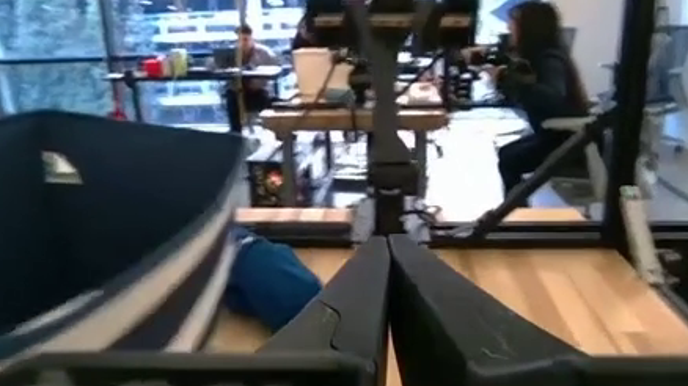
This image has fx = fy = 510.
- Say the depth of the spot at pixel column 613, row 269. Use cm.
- 77.3 centimeters
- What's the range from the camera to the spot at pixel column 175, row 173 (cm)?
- 56.6 centimeters
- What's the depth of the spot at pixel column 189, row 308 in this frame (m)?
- 0.431 meters
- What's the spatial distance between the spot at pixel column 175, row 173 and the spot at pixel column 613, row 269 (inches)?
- 25.5 inches
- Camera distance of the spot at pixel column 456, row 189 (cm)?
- 289.3 centimeters
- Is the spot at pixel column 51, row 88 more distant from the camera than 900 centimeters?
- no
